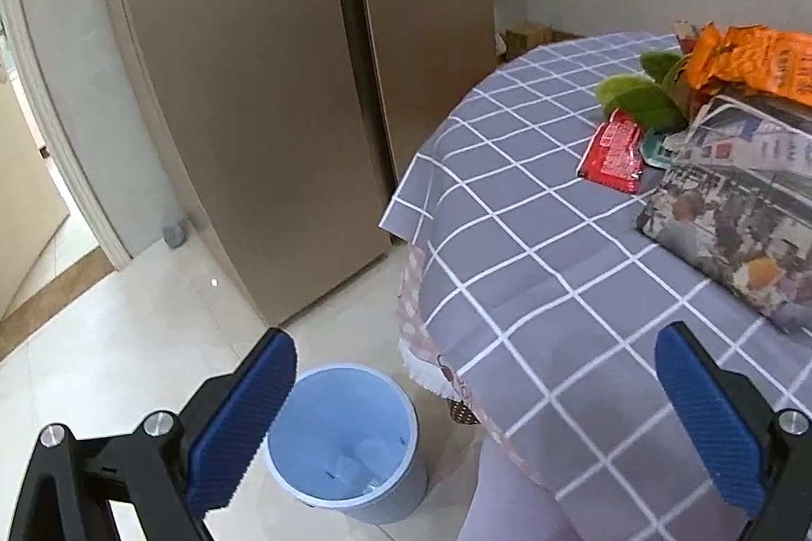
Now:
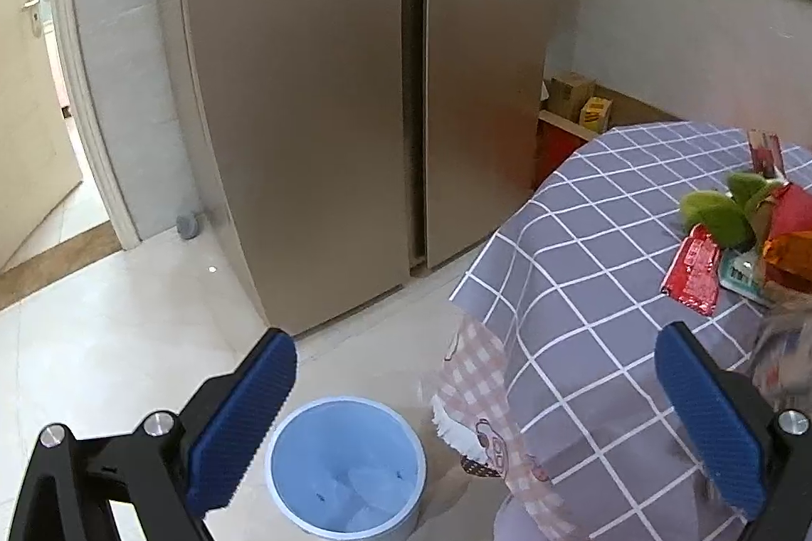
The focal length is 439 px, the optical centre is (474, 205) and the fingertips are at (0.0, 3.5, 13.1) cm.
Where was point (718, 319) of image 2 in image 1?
[642, 196]
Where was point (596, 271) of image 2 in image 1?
[506, 165]
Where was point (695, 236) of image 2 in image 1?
[614, 121]
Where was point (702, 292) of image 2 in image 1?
[622, 171]
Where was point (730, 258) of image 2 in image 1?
[657, 139]
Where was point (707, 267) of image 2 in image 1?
[625, 145]
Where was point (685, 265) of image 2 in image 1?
[601, 147]
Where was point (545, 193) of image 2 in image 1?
[461, 108]
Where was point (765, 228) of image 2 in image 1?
[687, 98]
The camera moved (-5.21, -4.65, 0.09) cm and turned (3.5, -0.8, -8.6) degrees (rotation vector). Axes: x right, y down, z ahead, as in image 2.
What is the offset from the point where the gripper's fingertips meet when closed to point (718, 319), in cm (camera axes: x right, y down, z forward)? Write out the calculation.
In image 1: (642, 196)
Lens distortion: too large to triangulate
Depth by eye ~ 23.6 cm
Right of the camera ~ 15.2 cm
Down from the camera ~ 7.1 cm
Offset = (right, down, depth) - fingertips = (15.2, 7.1, 23.6) - (0.0, 3.5, 13.1) = (15.2, 3.6, 10.5) cm
Would closing now pinch that exact spot? no
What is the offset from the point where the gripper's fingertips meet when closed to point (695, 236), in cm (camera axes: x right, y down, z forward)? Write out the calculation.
In image 1: (614, 121)
Lens distortion: too large to triangulate
Depth by eye ~ 28.1 cm
Right of the camera ~ 15.6 cm
Down from the camera ~ 2.2 cm
Offset = (right, down, depth) - fingertips = (15.6, 2.2, 28.1) - (0.0, 3.5, 13.1) = (15.6, -1.3, 15.0) cm
Would closing now pinch that exact spot? no
